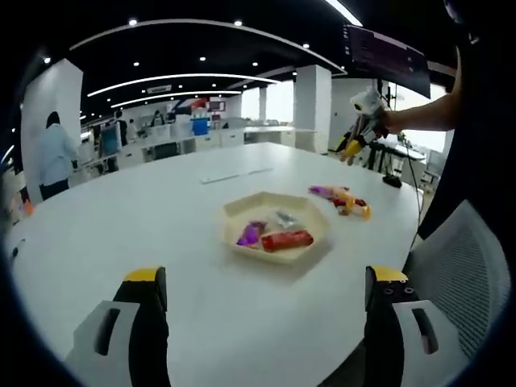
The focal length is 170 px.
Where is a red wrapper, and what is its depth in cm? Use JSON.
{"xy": [282, 239], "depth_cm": 27.9}
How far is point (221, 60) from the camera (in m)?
3.41
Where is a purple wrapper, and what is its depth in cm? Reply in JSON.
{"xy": [247, 235], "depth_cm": 28.7}
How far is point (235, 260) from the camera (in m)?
0.26
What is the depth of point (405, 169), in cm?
178.9
